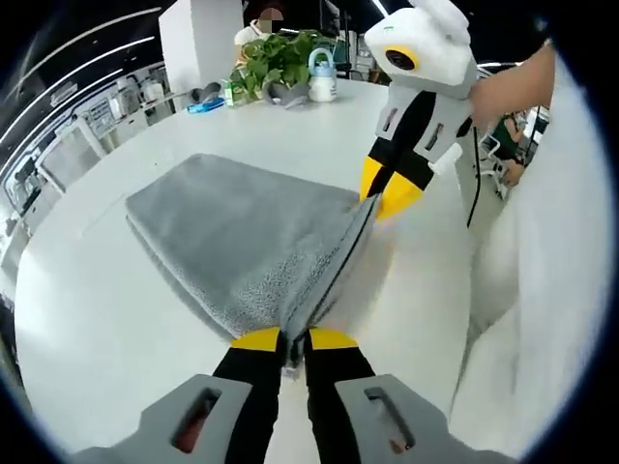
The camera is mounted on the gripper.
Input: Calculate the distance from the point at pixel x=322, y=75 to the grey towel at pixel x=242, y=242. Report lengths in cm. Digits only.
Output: 65.1
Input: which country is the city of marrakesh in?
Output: morocco
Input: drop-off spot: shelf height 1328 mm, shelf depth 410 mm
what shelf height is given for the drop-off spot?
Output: the shelf height given for the drop-off spot is 1328 mm.
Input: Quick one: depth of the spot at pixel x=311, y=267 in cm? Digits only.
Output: 14.6
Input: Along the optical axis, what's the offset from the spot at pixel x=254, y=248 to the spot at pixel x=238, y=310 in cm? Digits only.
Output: -3.9
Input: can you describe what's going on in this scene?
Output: two grippers with yellow tips are holding a piece of grey cloth on a white table. a plant and a few small items sit at the far end, and the room behind looks like an office or lab with people in it.
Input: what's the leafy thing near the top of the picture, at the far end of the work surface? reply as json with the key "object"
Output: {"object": "potted plant"}
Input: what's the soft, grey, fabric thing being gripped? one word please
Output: towel
